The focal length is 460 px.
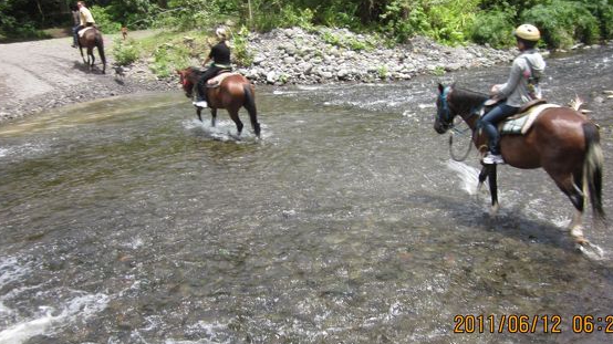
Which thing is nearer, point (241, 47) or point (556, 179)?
point (556, 179)

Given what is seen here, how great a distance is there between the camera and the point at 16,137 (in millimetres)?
12287

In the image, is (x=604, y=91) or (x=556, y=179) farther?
(x=604, y=91)

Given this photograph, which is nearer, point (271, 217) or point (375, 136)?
point (271, 217)

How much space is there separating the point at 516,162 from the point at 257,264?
379 centimetres

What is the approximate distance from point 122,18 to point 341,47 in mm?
18132

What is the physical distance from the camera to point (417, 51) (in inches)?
807

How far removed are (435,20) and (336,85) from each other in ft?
27.7

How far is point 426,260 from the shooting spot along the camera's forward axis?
5412mm

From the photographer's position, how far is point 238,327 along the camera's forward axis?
4.42 meters

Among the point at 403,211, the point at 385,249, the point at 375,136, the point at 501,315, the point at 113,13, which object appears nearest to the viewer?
the point at 501,315

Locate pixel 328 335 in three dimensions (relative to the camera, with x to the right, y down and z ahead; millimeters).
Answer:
(201, 1517, 4226)

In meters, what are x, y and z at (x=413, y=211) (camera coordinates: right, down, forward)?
(1.58, 0.59, 6.74)

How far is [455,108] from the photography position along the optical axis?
7375 millimetres

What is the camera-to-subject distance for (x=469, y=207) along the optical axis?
6.87 meters

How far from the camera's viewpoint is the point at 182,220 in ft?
22.3

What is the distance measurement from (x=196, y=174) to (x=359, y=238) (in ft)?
13.0

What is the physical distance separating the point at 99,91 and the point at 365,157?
40.4ft

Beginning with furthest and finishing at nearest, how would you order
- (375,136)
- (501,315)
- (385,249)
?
1. (375,136)
2. (385,249)
3. (501,315)

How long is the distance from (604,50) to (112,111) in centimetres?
2044

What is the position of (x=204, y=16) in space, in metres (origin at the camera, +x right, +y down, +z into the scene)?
(-4.89, -7.46, 22.17)

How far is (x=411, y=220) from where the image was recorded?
647 centimetres

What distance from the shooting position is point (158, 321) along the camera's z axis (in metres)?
4.55
